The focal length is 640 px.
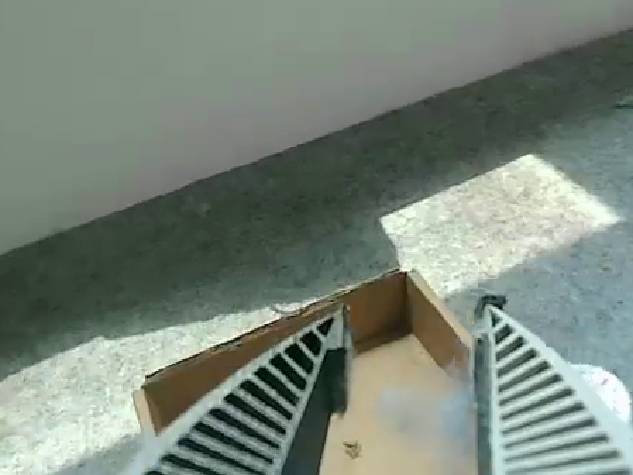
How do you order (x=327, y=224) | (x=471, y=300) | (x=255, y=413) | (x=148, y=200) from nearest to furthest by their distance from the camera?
(x=255, y=413) → (x=471, y=300) → (x=327, y=224) → (x=148, y=200)

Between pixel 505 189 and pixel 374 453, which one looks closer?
pixel 374 453

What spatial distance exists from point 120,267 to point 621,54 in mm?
459

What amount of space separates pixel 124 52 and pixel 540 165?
0.293m

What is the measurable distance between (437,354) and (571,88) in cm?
30.6

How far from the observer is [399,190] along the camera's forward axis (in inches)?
17.85

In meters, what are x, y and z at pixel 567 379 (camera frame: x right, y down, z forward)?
(0.041, 0.023, 0.101)

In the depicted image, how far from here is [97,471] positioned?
326 millimetres

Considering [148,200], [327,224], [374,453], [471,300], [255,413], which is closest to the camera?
[255,413]

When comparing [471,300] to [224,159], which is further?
[224,159]

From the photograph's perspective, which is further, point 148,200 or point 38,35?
point 148,200

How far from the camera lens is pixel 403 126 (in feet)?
1.676

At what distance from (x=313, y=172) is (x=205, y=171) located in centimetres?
8.1

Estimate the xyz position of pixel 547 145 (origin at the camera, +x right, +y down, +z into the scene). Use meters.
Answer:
(0.175, -0.070, 0.471)

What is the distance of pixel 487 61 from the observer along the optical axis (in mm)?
538

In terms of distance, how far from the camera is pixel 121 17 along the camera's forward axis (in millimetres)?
392

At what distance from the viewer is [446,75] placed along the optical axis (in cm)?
52.8

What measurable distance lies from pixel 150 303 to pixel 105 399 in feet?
0.221

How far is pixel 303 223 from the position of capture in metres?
0.440

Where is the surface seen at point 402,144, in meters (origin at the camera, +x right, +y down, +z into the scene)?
(0.067, -0.073, 0.493)

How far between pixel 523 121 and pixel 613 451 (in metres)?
0.447

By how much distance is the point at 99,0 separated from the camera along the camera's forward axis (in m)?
0.382

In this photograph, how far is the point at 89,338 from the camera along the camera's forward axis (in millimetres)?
390
